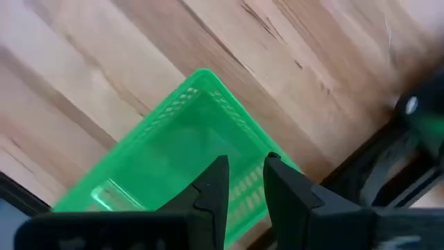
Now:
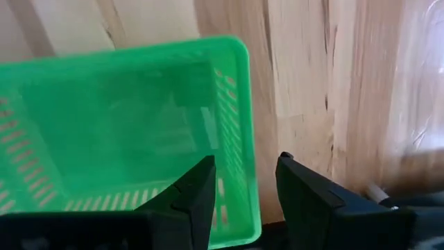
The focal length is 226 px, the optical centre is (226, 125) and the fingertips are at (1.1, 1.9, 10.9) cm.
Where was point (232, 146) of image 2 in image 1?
[249, 133]
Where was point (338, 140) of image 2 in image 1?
[329, 83]
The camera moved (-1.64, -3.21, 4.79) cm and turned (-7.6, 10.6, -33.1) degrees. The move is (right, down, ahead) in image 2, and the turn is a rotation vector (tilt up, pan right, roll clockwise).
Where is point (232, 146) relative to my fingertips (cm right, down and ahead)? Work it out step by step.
Same point in image 1: (249, 133)
Lens distortion: small
Corrected for the turn = (249, 133) rotated by (7.6, -10.6, 33.1) degrees = (210, 104)
Parallax in y = 104 - 146 = -42 px
Pixels from centre = 104 - 125 = -21 px
Depth = (focal length · move down - pixels from centre · move ahead) / parallax = (226 · (-3.21) - (-21) · 4.79) / (-42) = (-725.46 - (-100.59)) / (-42) = -624.87 / (-42) = 14.9 cm
Right of the camera = (x - centre x) · depth / focal length = (232 - 226) · 14.9 / 226 = 0.4 cm
Down from the camera = (y - centre y) · depth / focal length = (146 - 125) · 14.9 / 226 = 1.4 cm
Offset = (right, down, depth) - fingertips = (0.4, 1.4, 14.9) - (1.1, 1.9, 10.9) = (-0.7, -0.5, 4.0) cm
Is that point where the fingertips would close? no
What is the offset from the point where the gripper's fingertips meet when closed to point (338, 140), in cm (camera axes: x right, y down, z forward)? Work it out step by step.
Same point in image 1: (329, 83)
Lens distortion: small
Corrected for the turn = (329, 83) rotated by (7.6, -10.6, 33.1) degrees = (299, 106)
Parallax in x = 299 - 338 = -39 px
Pixels from centre = 299 - 226 = 73 px
Depth = (focal length · move right - pixels from centre · move ahead) / parallax = (226 · (-1.64) - 73 · 4.79) / (-39) = (-370.64 - 349.67) / (-39) = -720.31 / (-39) = 18.5 cm
Right of the camera = (x - centre x) · depth / focal length = (338 - 226) · 18.5 / 226 = 9.2 cm
Down from the camera = (y - centre y) · depth / focal length = (140 - 125) · 18.5 / 226 = 1.2 cm
Offset = (right, down, depth) - fingertips = (9.2, 1.2, 18.5) - (1.1, 1.9, 10.9) = (8.1, -0.7, 7.6) cm
Is that point where the fingertips would close? no
